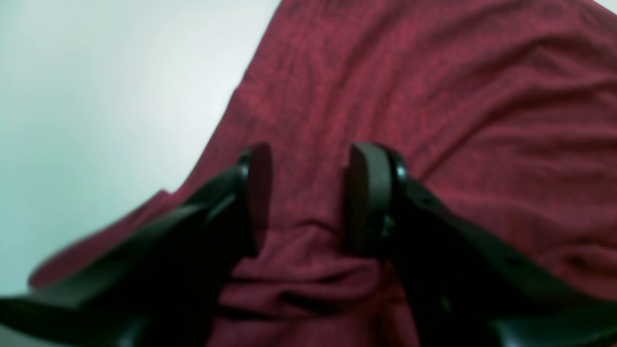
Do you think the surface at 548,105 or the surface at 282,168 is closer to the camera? the surface at 282,168
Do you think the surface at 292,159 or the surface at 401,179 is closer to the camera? the surface at 401,179
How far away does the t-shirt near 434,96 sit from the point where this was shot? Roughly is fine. 15cm
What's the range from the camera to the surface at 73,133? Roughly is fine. 13cm
